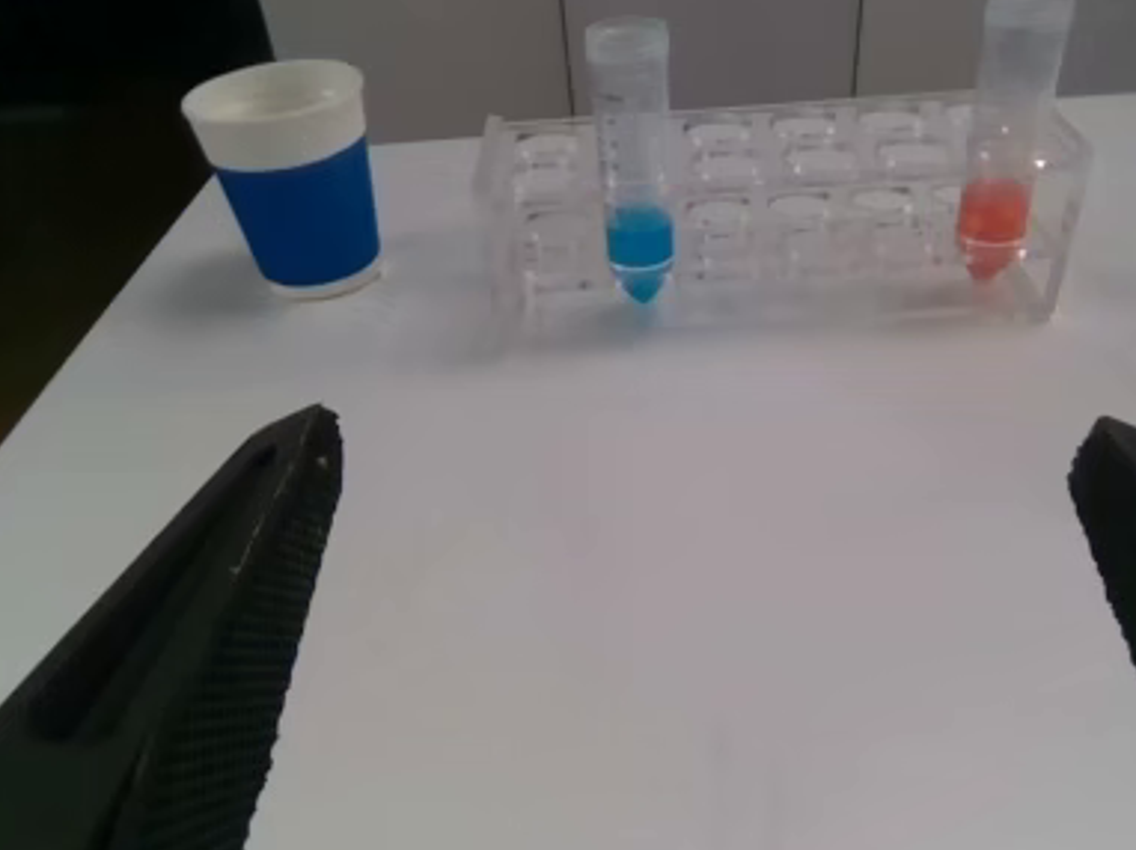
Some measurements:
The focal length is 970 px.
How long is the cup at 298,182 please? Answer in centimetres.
11 centimetres
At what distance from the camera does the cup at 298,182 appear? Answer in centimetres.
42 centimetres
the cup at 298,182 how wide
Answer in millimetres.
63 millimetres
